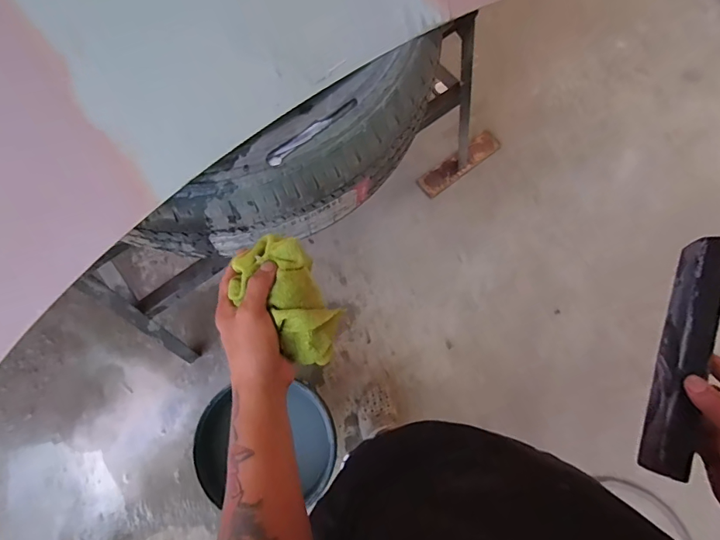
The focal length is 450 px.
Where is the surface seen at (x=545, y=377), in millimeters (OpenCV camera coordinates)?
(517, 301, 1294)

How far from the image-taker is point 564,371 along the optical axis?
4.291 feet

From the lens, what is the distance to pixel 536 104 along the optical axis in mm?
1593

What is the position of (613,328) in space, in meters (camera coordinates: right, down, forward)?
(0.768, 0.177, 1.410)

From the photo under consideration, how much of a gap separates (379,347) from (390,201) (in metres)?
0.484

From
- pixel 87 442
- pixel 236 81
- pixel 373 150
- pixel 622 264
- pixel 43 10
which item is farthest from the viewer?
pixel 622 264

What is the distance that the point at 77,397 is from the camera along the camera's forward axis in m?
1.331

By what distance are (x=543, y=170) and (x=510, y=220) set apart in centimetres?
23.9

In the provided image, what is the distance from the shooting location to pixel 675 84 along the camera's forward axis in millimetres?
1603

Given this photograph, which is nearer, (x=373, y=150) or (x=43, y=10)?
(x=43, y=10)

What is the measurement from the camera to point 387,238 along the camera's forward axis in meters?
1.466

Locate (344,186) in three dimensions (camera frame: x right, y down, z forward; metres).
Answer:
(-0.024, -0.120, 0.640)

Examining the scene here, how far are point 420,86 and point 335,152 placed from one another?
17.8cm

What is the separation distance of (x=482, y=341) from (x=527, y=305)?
189 mm

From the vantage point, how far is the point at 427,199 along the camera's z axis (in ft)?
4.868

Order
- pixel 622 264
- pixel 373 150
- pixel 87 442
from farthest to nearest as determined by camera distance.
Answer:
pixel 622 264 > pixel 87 442 > pixel 373 150

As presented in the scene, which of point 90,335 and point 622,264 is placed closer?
point 90,335

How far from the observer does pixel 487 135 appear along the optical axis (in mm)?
1556

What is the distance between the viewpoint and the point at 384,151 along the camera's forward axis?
651 mm

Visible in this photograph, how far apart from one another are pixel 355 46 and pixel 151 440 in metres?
1.190

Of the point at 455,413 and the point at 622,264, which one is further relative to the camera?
the point at 622,264

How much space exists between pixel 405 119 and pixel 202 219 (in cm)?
32.2

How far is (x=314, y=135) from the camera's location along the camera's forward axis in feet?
1.908
